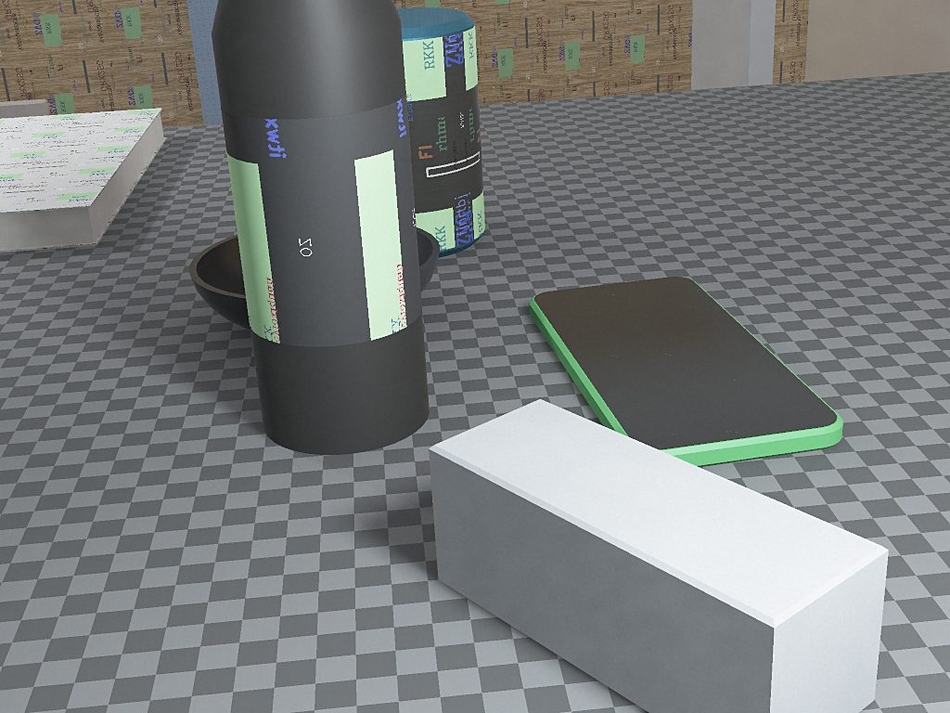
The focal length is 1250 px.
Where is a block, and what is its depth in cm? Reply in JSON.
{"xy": [656, 569], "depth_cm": 27.8}
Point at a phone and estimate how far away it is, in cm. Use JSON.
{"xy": [681, 372], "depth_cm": 45.3}
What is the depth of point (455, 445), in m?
0.333
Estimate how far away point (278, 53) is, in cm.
37.2
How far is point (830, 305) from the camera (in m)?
0.526
